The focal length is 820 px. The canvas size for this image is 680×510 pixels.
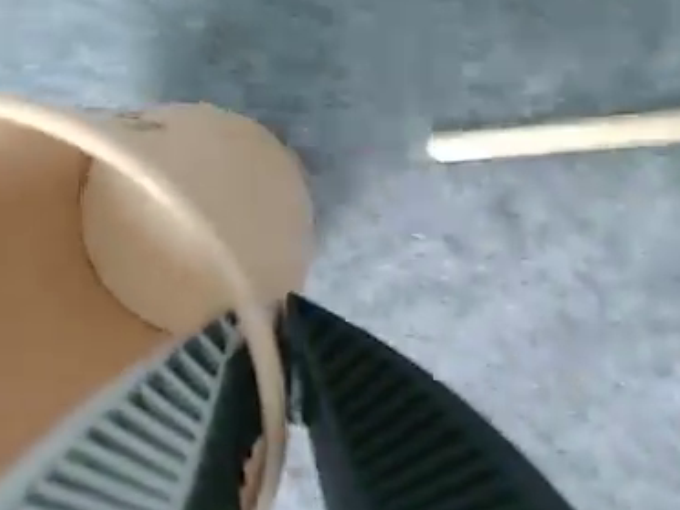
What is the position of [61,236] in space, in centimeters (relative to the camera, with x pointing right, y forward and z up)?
(-6.7, 20.0, 0.4)

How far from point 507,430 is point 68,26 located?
0.15 meters

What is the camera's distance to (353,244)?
0.663 ft

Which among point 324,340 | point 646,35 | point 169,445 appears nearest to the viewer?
point 169,445

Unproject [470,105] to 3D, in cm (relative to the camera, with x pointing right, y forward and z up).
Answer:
(3.0, 19.0, 3.5)

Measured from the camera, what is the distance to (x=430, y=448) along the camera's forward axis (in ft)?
0.32

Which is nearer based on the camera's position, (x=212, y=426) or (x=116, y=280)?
(x=212, y=426)

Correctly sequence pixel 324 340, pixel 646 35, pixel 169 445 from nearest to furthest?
pixel 169 445 < pixel 324 340 < pixel 646 35

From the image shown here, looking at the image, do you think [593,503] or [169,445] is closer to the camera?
[169,445]

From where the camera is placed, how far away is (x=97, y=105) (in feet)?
0.68

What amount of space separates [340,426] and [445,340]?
4.12 inches

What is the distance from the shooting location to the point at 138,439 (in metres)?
0.10

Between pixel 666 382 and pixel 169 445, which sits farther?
pixel 666 382

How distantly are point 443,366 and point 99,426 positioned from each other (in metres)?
0.12

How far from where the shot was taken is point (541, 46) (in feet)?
0.61

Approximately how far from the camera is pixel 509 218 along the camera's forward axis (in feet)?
0.64

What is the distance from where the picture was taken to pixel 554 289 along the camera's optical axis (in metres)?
0.20

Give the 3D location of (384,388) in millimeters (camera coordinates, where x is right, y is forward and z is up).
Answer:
(6, 108, -17)

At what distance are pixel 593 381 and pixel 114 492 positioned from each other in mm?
135

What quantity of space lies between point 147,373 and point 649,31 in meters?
0.13

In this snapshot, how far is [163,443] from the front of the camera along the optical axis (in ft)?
0.32

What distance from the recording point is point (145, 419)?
0.10 m

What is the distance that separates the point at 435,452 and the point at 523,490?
11 millimetres
